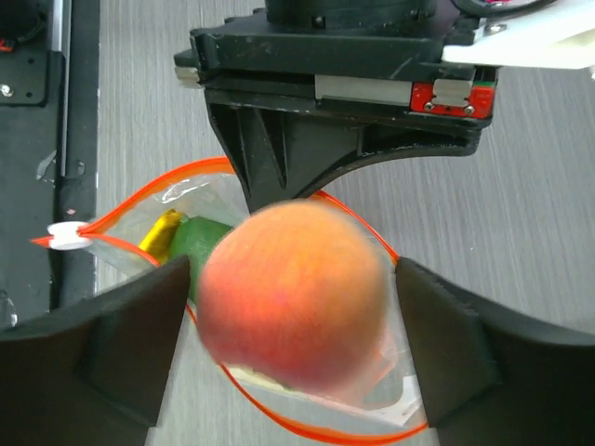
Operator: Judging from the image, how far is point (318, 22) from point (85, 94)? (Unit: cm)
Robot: 40.9 centimetres
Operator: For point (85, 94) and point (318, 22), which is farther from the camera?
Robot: point (85, 94)
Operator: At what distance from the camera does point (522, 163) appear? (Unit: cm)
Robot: 48.4 centimetres
